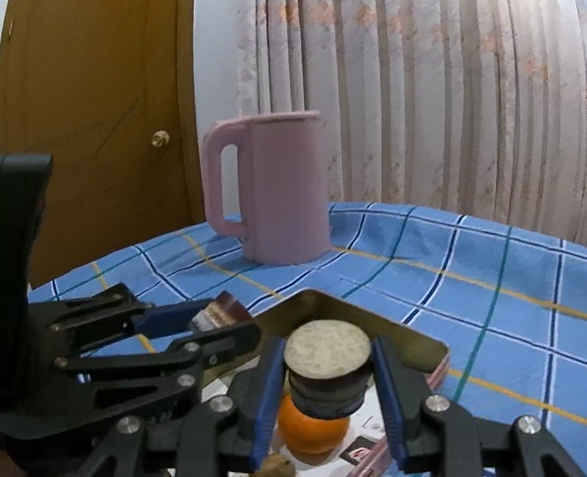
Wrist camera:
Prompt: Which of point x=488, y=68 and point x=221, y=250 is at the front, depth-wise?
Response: Point x=221, y=250.

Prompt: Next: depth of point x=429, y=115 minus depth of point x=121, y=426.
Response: About 105.8 centimetres.

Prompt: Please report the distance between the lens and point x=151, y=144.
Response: About 98.8 centimetres.

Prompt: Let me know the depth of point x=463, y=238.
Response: About 38.0 centimetres.

